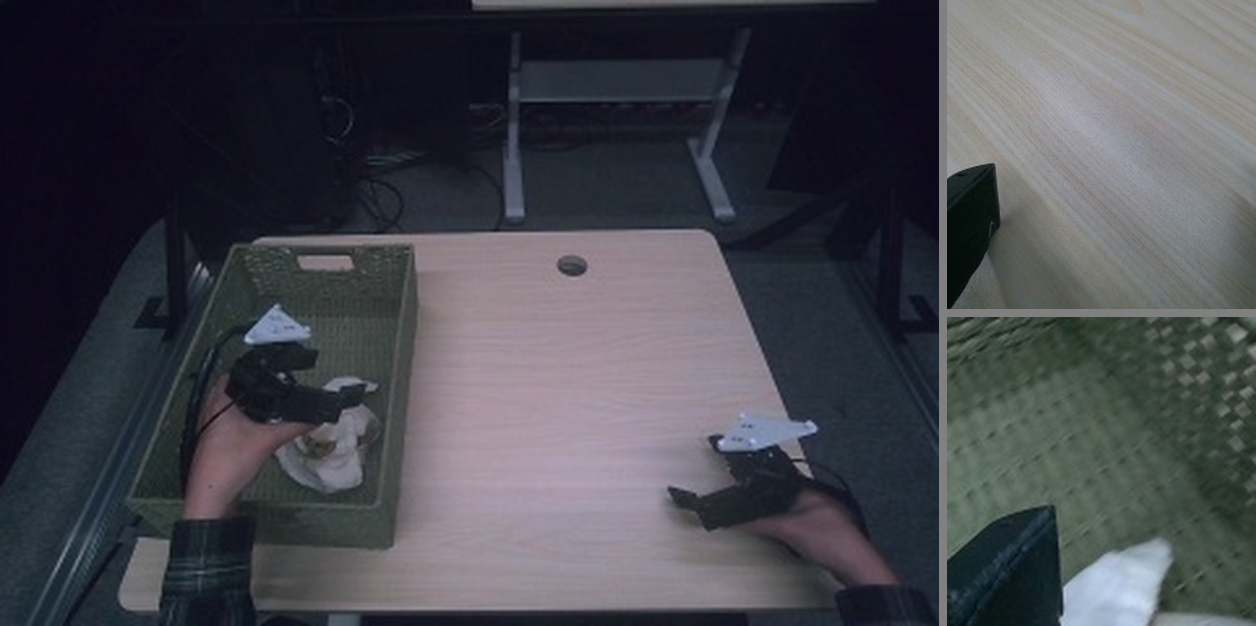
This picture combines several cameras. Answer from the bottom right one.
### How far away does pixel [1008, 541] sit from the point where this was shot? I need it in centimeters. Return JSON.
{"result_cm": 8.5}

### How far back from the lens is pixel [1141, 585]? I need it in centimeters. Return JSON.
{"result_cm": 19.4}

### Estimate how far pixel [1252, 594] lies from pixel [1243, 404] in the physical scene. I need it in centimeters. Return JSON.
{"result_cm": 9.2}

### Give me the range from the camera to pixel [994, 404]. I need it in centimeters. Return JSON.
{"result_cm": 30.6}

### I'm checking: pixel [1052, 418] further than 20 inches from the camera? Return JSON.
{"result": false}

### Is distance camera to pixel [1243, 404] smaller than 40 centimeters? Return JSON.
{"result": true}

